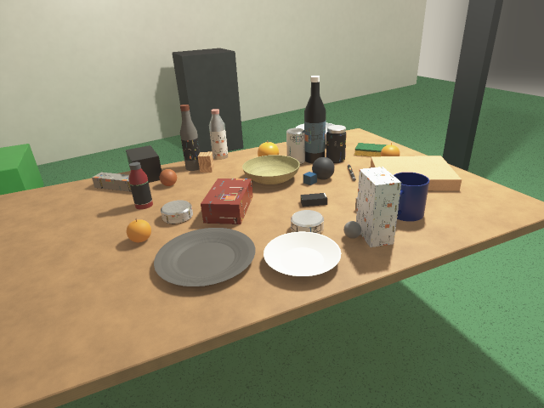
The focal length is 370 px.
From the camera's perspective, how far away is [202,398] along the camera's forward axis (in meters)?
1.22

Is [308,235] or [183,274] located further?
[308,235]

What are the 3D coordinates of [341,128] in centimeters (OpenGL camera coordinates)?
(24.4, 26.4, -131.1)

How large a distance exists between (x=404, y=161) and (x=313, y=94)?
0.38 meters

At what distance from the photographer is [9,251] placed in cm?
94.0

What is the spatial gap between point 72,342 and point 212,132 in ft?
3.00

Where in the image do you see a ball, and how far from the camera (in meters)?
[352,229], 0.891 meters

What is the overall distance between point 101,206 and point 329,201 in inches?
27.27

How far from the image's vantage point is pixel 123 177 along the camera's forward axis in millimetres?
1238

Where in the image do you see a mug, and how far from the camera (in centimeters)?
(412, 195), 94.0 centimeters

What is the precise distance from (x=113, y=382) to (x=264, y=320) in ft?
0.89

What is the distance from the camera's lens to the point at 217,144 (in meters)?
1.43

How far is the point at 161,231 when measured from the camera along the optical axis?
0.99m

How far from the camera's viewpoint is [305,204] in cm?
107.1

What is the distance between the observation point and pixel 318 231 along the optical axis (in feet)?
3.05

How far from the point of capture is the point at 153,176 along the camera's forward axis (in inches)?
50.53

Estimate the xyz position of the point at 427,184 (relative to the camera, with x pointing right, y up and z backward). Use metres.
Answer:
(0.390, 0.048, -0.939)

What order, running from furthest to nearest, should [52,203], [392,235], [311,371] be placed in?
[311,371]
[52,203]
[392,235]

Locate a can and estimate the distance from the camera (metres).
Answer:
[307, 222], 0.927 metres

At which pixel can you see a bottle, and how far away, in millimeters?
(218, 136), 1411 millimeters

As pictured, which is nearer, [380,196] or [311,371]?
[380,196]
